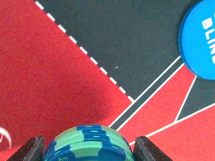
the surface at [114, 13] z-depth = 4.3 in.
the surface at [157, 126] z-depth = 5.0 in.
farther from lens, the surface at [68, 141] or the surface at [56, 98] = The surface at [56, 98].
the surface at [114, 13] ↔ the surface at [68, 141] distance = 2.7 in.
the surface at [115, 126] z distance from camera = 4.6 in.
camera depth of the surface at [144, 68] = 4.7 in.
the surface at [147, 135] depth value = 4.9 in.
